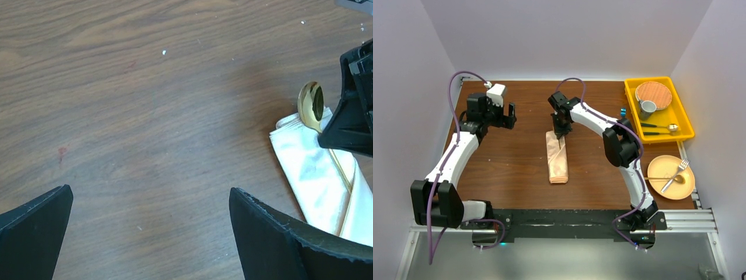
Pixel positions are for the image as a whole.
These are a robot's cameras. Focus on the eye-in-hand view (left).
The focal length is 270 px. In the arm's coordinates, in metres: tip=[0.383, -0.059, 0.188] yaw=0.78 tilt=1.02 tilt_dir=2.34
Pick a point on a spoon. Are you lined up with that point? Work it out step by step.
Spoon: pixel (313, 104)
Where the gripper would land if lowered straight down: (153, 195)
Error right in the picture ≈ 0.176 m
Error up in the picture ≈ 0.098 m
Picture right, in the arm's axes = (cos(yaw), sin(yaw)) = (cos(0.78), sin(0.78)) = (0.711, 0.703)
Picture up, in the arm's axes = (-sin(yaw), cos(yaw)) = (-0.703, 0.711)
Move = error right × picture right + error up × picture up = 0.176 × (0.711, 0.703) + 0.098 × (-0.703, 0.711) = (0.056, 0.193) m
Goal = tip + move = (0.383, -0.059) + (0.056, 0.193) = (0.439, 0.134) m
Distance to move = √(0.056² + 0.193²) = 0.201 m
Lined up (within 0.02 m)? 0.201 ≥ 0.02, so no
